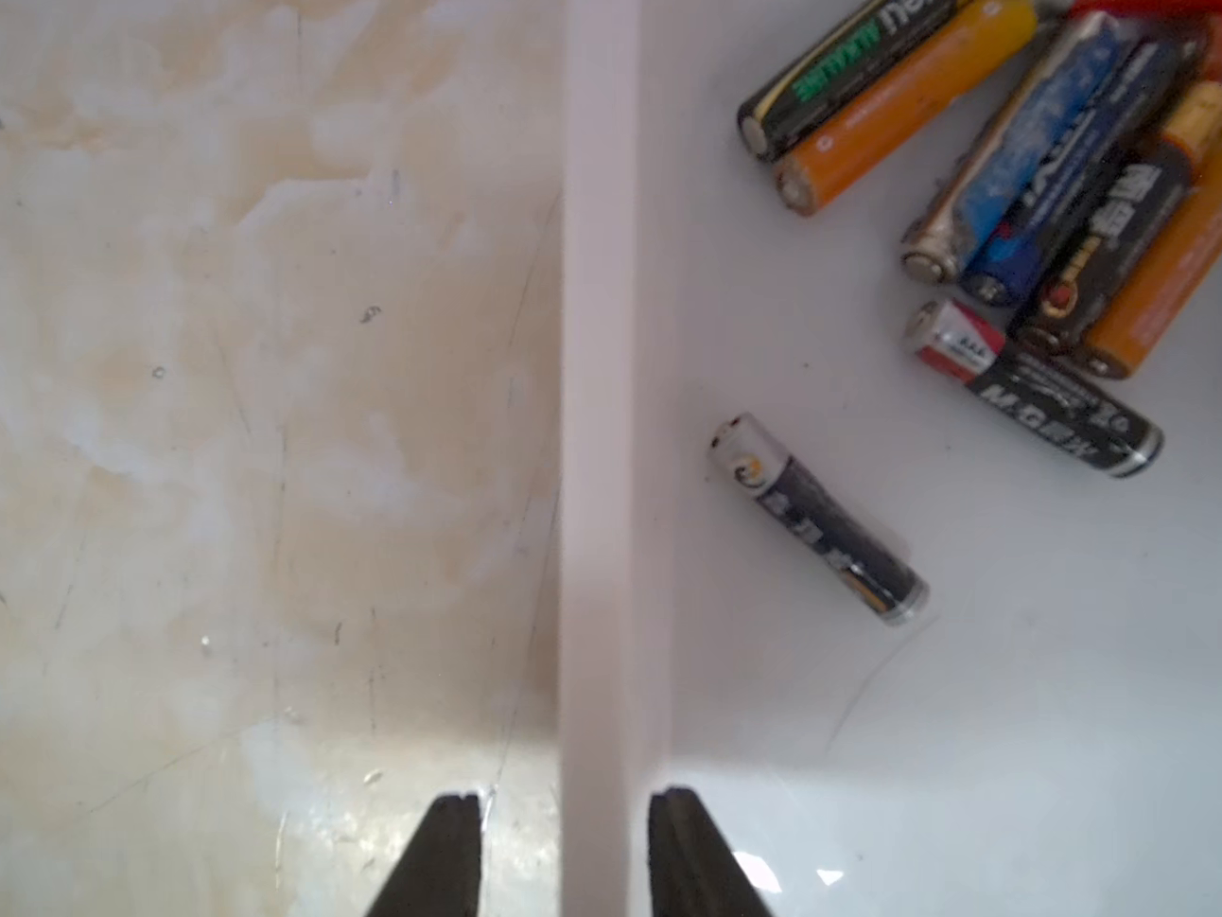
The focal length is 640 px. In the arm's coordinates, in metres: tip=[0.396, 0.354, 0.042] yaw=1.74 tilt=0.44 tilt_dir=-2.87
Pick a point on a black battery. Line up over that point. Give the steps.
Black battery: pixel (750, 452)
Spot straight below the gripper: (567, 760)
Offset right in the image: about 0.032 m
Offset up in the image: about 0.056 m
Image right, in the arm's axes = (cos(yaw), sin(yaw)) = (cos(1.74), sin(1.74)) = (-0.168, 0.986)
Image up, in the arm's axes = (-sin(yaw), cos(yaw)) = (-0.986, -0.168)
Move = offset right * image right + offset up * image up = 0.032 * (-0.168, 0.986) + 0.056 * (-0.986, -0.168) = (-0.061, 0.022) m
New position = tip + move = (0.396, 0.354) + (-0.061, 0.022) = (0.335, 0.376) m
Length of the move = sqrt((-0.061)^2 + 0.022^2) = 0.065 m
Lined up before moving (within 0.02 m)? 0.065 >= 0.02, so no
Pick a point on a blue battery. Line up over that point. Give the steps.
Blue battery: pixel (1053, 208)
Spot straight below the gripper: (567, 760)
Offset right in the image: about 0.078 m
Offset up in the image: about 0.093 m
Image right, in the arm's axes = (cos(yaw), sin(yaw)) = (cos(1.74), sin(1.74)) = (-0.168, 0.986)
Image up, in the arm's axes = (-sin(yaw), cos(yaw)) = (-0.986, -0.168)
Move = offset right * image right + offset up * image up = 0.078 * (-0.168, 0.986) + 0.093 * (-0.986, -0.168) = (-0.105, 0.061) m
New position = tip + move = (0.396, 0.354) + (-0.105, 0.061) = (0.291, 0.415) m
Length of the move = sqrt((-0.105)^2 + 0.061^2) = 0.121 m
Lined up before moving (within 0.02 m)? 0.121 >= 0.02, so no
